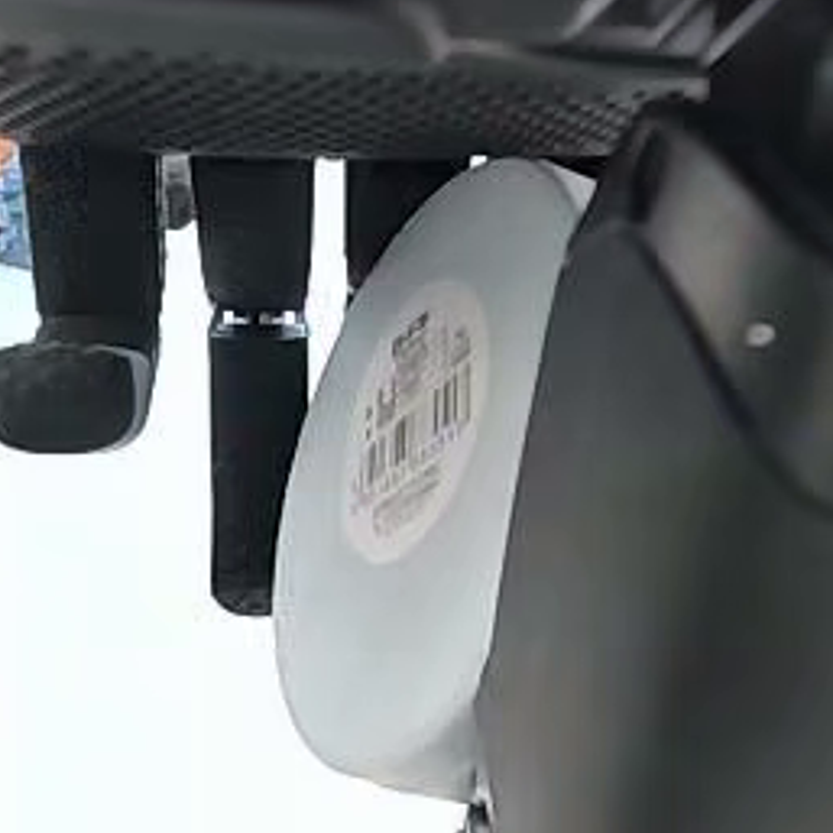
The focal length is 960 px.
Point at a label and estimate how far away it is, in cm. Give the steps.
Position in the image: (429, 371)
Edge pixels: (387, 561), (442, 285)
Size in the image = sqrt((442 - 387)^2 + (561 - 285)^2) = 281 px
True size ≈ 2.8 cm
Distance = focal length * true size / size in the image = 960 * 2.8 / 281 = 9.6 cm
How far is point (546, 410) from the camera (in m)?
0.064
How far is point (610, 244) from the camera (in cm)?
5.6
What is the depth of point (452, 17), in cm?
5.1
